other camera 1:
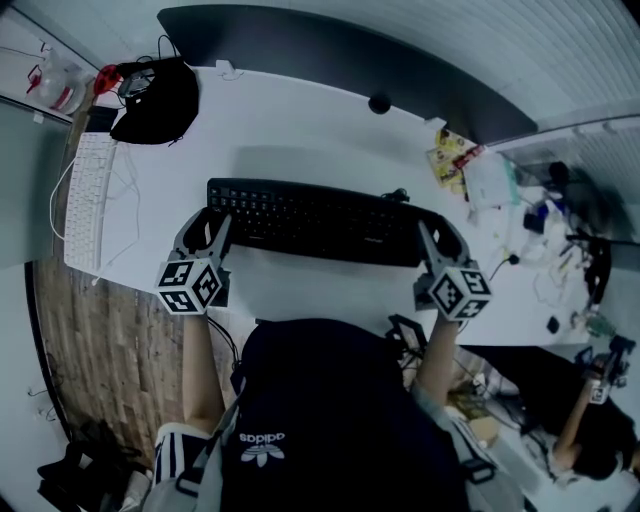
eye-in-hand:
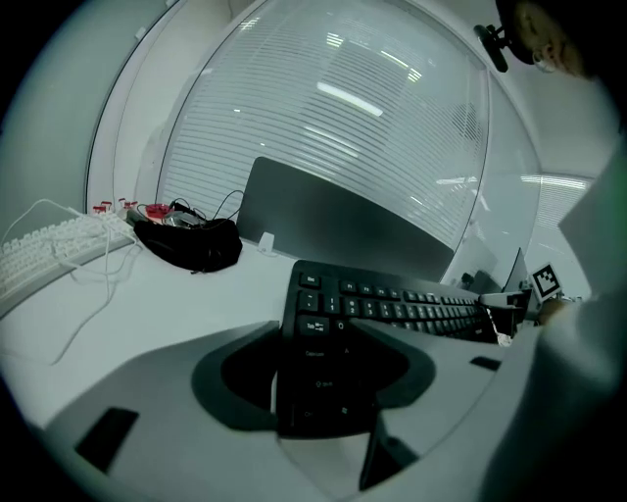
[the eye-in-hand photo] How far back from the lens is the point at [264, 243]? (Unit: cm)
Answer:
41.5 centimeters
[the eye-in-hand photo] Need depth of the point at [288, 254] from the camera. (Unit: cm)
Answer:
44.2 centimeters
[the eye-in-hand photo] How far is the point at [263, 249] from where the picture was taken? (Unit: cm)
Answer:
41.6 centimeters
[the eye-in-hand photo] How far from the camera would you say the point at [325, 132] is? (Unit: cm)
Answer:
36.2 centimeters
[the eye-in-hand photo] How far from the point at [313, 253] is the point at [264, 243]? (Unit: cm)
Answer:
14.8 centimeters
